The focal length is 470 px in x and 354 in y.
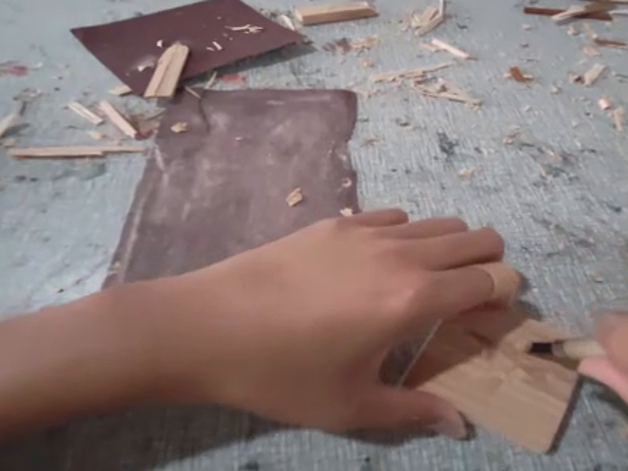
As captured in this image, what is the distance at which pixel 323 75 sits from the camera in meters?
0.345

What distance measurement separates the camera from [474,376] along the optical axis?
0.211 meters

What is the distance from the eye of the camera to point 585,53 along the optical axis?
1.139 ft

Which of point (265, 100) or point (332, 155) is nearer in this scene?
point (332, 155)

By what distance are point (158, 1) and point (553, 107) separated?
0.356m

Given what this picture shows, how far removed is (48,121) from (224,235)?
16.6 cm

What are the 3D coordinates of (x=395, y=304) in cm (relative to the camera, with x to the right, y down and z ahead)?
(2.9, 3.2, 16.6)

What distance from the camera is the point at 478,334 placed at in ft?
0.720

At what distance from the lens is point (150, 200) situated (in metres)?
0.291

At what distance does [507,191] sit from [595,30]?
270 millimetres

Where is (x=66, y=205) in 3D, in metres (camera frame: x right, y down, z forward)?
(-0.135, -0.025, 0.297)

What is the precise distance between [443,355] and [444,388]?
17 millimetres

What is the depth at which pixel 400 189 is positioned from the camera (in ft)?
0.936

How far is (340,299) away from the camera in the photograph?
16.8 cm

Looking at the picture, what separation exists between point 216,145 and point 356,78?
0.128 metres

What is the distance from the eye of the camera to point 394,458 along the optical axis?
21.5cm

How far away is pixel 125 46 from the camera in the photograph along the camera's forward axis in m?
0.369

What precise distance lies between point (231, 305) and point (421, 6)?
40.0 centimetres

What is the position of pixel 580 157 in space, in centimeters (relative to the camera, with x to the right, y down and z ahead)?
(18.5, -7.1, 28.9)
